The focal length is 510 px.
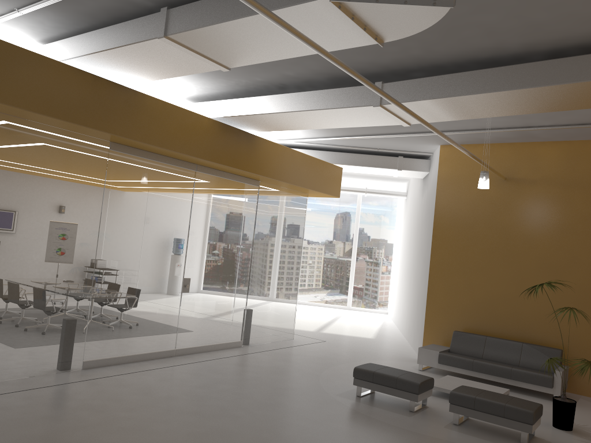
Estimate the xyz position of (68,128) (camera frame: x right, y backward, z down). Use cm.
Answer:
(-302, -680, -123)

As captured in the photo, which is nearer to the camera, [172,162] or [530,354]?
[172,162]

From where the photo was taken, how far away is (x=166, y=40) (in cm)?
549

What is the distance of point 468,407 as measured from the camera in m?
6.38

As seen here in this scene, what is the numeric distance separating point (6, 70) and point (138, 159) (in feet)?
7.79

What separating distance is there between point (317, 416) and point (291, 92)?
4.88 m

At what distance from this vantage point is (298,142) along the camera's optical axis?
12.0 metres

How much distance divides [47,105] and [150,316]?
362cm

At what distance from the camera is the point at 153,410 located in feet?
19.3

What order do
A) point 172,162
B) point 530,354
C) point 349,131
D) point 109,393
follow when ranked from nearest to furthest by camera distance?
point 109,393, point 172,162, point 530,354, point 349,131

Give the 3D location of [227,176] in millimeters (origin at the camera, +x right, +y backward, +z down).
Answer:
(-1251, -9444, -825)

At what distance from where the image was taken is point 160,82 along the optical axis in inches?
331

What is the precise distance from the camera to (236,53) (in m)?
5.72

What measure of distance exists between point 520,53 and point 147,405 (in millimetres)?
5960

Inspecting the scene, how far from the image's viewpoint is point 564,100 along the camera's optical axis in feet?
19.7

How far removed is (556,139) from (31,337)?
918 centimetres

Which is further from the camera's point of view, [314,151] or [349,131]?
[314,151]

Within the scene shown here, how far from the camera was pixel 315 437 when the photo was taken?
5.55 meters

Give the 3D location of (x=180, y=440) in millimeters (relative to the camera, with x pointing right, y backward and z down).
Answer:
(-1139, -5090, 2178)

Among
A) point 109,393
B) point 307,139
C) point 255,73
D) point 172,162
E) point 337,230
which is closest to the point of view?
point 109,393

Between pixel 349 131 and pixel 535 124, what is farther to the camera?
pixel 349 131

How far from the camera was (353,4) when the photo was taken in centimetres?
431

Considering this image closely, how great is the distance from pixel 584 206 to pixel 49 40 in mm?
9050
